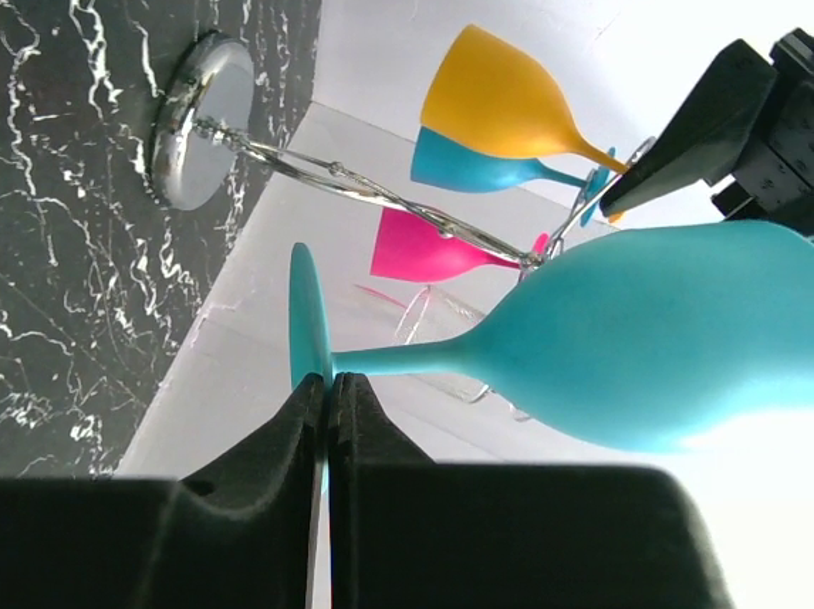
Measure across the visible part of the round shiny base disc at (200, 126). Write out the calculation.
Actual span ≈ 13.8 cm
Edge pixels: (171, 206), (232, 39)
Span in pixels = √((232 - 171)² + (206 - 39)²) = 178 px
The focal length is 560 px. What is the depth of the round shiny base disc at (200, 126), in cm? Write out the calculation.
Depth = focal length · actual span / span in pixels = 560 · 13.8 / 178 = 43.4 cm
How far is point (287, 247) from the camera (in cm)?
81.5
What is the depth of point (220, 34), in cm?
42.9
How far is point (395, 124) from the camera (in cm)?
88.5
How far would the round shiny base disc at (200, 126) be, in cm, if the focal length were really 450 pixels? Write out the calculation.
Depth = focal length · actual span / span in pixels = 450 · 13.8 / 178 = 34.9 cm
